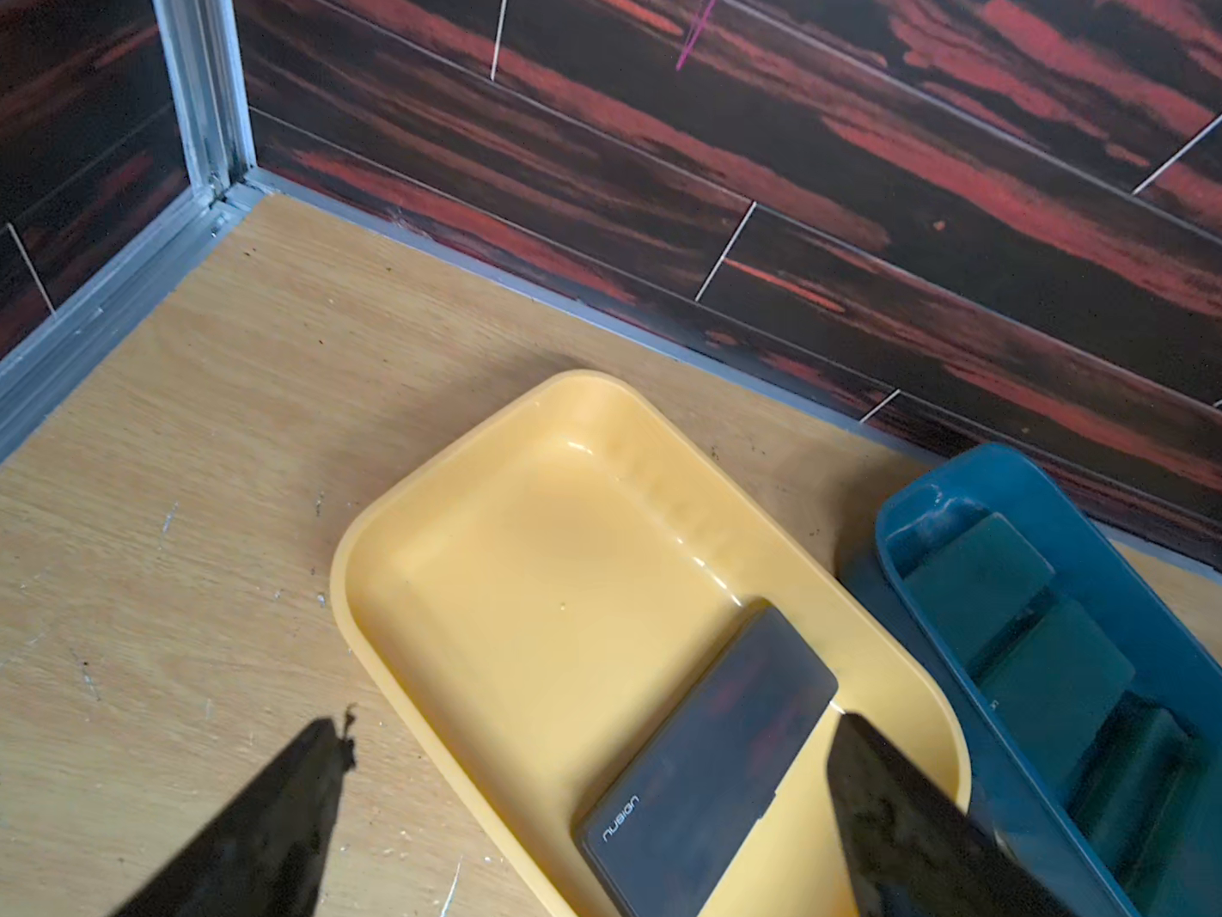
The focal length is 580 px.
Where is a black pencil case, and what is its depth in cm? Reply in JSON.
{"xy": [709, 773], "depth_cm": 34.3}
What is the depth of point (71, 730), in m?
0.288
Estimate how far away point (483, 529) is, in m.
0.403
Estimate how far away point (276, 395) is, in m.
0.416
